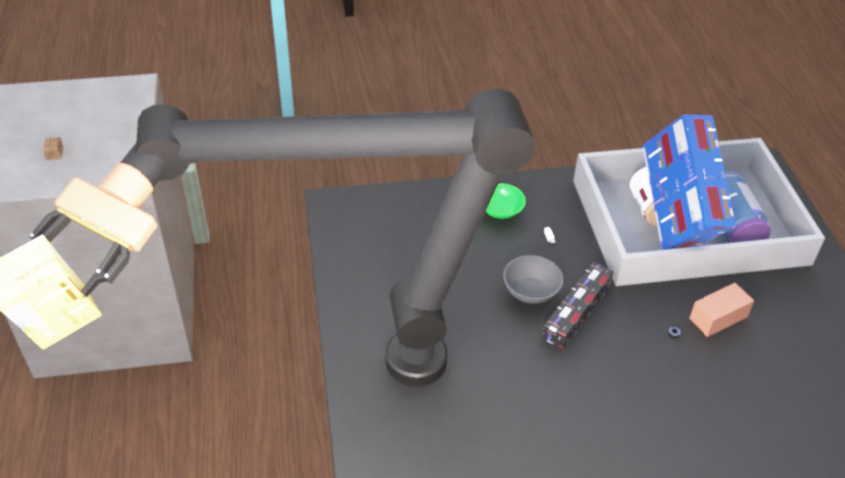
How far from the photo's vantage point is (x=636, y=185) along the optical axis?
75.36 inches

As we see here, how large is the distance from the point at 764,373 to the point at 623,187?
1.673 ft

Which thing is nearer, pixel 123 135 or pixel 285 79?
pixel 123 135

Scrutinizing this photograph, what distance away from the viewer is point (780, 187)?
1918mm

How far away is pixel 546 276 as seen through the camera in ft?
5.882

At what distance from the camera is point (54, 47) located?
12.822 ft

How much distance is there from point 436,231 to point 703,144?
603 mm

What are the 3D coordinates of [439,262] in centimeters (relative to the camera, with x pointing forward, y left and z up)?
(144.1, -2.7, -3.6)

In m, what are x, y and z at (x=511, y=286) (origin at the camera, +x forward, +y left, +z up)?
(1.774, -0.167, -0.089)

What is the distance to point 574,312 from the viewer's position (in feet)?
5.570

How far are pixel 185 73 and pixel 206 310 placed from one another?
4.182 feet

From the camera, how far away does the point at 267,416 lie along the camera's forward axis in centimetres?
266.2

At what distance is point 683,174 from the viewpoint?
1.742 m

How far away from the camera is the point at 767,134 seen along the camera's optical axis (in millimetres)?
3610

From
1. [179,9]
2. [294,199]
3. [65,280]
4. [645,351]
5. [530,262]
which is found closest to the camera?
[65,280]

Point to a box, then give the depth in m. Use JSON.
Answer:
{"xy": [43, 293], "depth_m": 1.307}

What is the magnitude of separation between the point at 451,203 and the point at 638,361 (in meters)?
0.522

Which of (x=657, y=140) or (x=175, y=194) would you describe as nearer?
(x=657, y=140)
